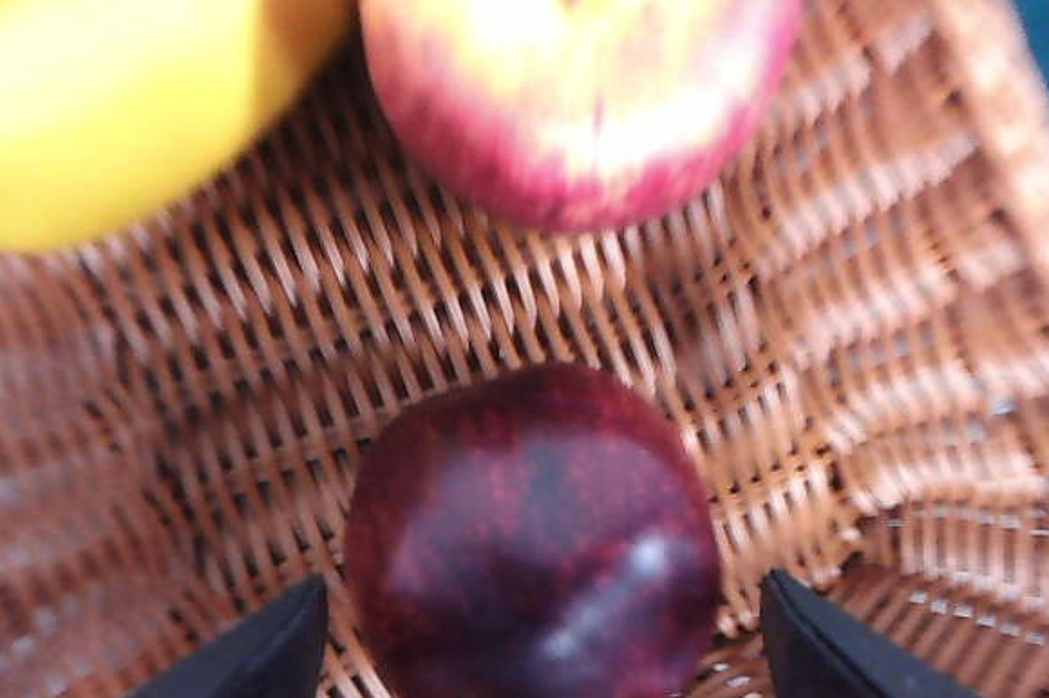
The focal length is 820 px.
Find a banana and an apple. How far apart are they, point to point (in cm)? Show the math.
Banana: at (113, 84), depth ≈ 11.9 cm
Apple: at (530, 554), depth ≈ 11.1 cm
Gap in the image plane ≈ 9.0 cm
Depth gap = 11.9 - 11.1 = 0.8 cm
Distance = √(gap in the image plane² + depth gap²) = √(9.0² + 0.8²) = 9.0 cm
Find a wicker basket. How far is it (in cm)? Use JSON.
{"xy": [869, 326], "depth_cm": 16.1}
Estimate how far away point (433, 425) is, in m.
0.124
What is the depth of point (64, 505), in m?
0.141
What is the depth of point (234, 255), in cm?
17.0
